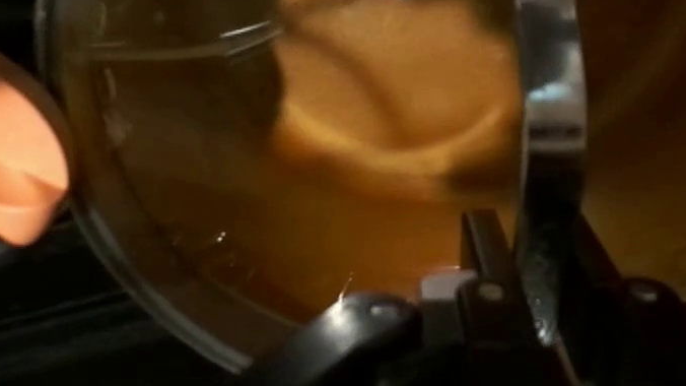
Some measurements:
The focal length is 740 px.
Work out how far the spot at pixel (430, 332) is from the camera's viewpoint.
[A] 12.5cm [B] 6.0cm
=> [A] 12.5cm
Work out how far the spot at pixel (553, 78) is from the camera's viewpoint.
[A] 14.2cm [B] 30.5cm
=> [A] 14.2cm
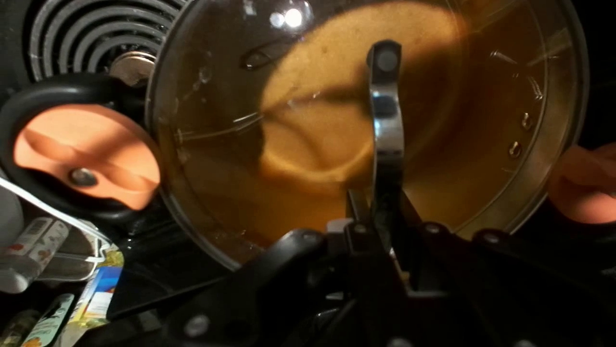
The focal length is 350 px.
Work out how far the coil burner located at (91, 35) is from the camera's viewpoint.
[A] 86.6cm [B] 30.1cm [C] 51.1cm
=> [B] 30.1cm
Work out how far the spot at pixel (398, 132) is from the camera's viewpoint.
[A] 8.3cm [B] 14.7cm [C] 26.1cm [D] 46.2cm
=> [B] 14.7cm
